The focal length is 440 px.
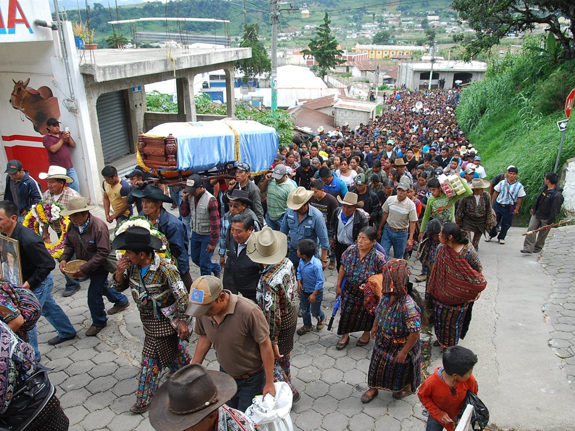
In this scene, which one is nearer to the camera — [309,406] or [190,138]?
[309,406]

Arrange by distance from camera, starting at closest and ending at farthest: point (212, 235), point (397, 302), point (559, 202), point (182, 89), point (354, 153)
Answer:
point (397, 302)
point (212, 235)
point (559, 202)
point (354, 153)
point (182, 89)

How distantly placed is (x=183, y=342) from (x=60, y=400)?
1.24 meters

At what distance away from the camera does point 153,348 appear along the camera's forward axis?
12.6 ft

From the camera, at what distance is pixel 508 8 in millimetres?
18527

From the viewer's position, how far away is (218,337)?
122 inches

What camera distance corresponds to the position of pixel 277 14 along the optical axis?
688 inches

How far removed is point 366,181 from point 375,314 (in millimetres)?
2950

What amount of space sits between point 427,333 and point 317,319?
4.90 feet

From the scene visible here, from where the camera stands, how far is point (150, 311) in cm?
377

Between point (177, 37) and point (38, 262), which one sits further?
point (177, 37)

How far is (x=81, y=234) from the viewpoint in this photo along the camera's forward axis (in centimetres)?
473

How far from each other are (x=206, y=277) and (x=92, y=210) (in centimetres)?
723

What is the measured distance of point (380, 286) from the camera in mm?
4151

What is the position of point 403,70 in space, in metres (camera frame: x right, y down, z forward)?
(17.17, -21.54, 65.41)

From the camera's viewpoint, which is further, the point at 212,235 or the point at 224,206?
the point at 224,206

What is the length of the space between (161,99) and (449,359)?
1654 cm

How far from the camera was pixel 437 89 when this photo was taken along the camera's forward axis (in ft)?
163

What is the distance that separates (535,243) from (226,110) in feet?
40.6

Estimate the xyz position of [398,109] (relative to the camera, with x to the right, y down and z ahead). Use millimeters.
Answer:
(9245, -8883, 36918)

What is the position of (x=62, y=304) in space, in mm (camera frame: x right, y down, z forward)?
(-2932, 1159, 5770)

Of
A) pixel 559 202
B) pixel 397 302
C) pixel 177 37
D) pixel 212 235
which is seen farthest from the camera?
pixel 177 37

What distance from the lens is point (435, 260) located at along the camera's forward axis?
4.48 metres
